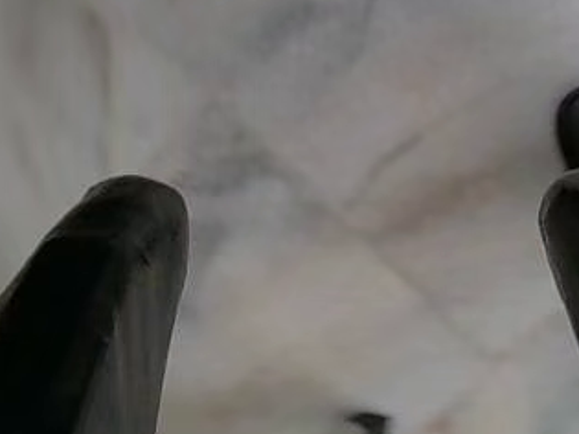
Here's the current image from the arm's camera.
**Question:** Which one is closer up, the surface at [289, 87] or the surface at [140, 238]?
**Answer:** the surface at [140, 238]

**Question:** The surface at [188, 74] — depth?
**Answer:** 27.9 inches

**Question:** What's the distance from my viewpoint to the surface at [313, 326]?
**Answer:** 30.2 inches

**Question:** Could you estimate how far the surface at [567, 129] is from the camera?
**Answer:** 25.1 inches

